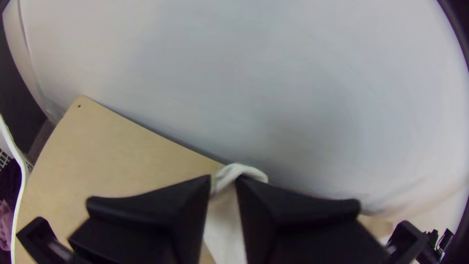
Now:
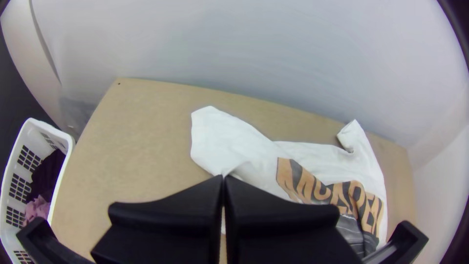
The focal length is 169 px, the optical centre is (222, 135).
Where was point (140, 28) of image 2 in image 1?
[98, 41]
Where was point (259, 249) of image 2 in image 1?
on the gripper
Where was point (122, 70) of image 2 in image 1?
[82, 88]
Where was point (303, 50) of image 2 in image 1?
[334, 133]
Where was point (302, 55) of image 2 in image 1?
[328, 138]
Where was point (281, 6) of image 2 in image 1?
[335, 64]
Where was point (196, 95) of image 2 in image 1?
[164, 156]
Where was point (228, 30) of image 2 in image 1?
[230, 77]
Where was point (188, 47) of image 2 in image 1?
[161, 87]
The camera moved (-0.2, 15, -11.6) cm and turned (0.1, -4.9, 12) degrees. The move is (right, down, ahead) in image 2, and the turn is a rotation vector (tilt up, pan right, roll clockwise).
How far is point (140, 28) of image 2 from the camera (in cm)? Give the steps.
Match in image 1: (98, 41)
Lens distortion: too large to triangulate
Estimated depth ≈ 29.8 cm
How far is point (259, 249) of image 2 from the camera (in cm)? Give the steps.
Match in image 1: it moves with the camera, so can't triangulate
Estimated depth ≈ 3.5 cm
